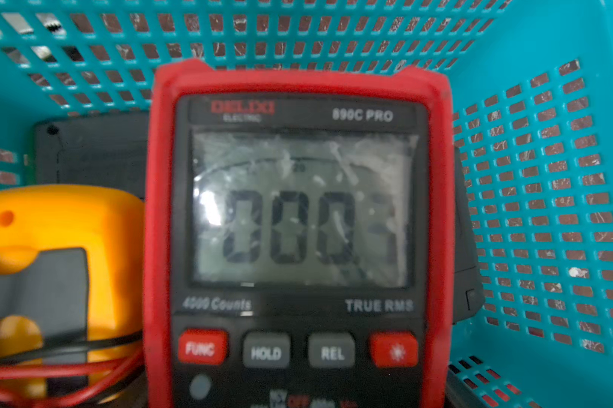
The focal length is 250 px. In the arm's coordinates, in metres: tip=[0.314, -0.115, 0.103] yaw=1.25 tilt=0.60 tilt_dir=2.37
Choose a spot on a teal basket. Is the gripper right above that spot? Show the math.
Teal basket: pixel (49, 50)
Where the gripper would land: (295, 346)
Offset right in the picture ≈ -0.100 m
Offset up in the picture ≈ 0.114 m
Picture right, in the arm's axes = (cos(yaw), sin(yaw)) = (cos(1.25), sin(1.25)) = (0.315, 0.949)
Picture up, in the arm's axes = (-sin(yaw), cos(yaw)) = (-0.949, 0.315)
Move = offset right × picture right + offset up × picture up = -0.100 × (0.315, 0.949) + 0.114 × (-0.949, 0.315) = (-0.140, -0.059) m
New position = tip + move = (0.314, -0.115) + (-0.140, -0.059) = (0.174, -0.174) m
Length of the move = √((-0.140)² + (-0.059)²) = 0.152 m
Lined up (within 0.02 m)? 0.152 ≥ 0.02, so no
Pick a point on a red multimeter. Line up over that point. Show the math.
Red multimeter: pixel (319, 161)
Where the gripper would land: (295, 346)
Offset right in the picture ≈ -0.004 m
Offset up in the picture ≈ 0.059 m
Picture right, in the arm's axes = (cos(yaw), sin(yaw)) = (cos(1.25), sin(1.25)) = (0.315, 0.949)
Picture up, in the arm's axes = (-sin(yaw), cos(yaw)) = (-0.949, 0.315)
Move = offset right × picture right + offset up × picture up = -0.004 × (0.315, 0.949) + 0.059 × (-0.949, 0.315) = (-0.057, 0.015) m
New position = tip + move = (0.314, -0.115) + (-0.057, 0.015) = (0.257, -0.100) m
Length of the move = √((-0.057)² + 0.015²) = 0.059 m
Lined up before the move (within 0.02 m)? 0.059 ≥ 0.02, so no
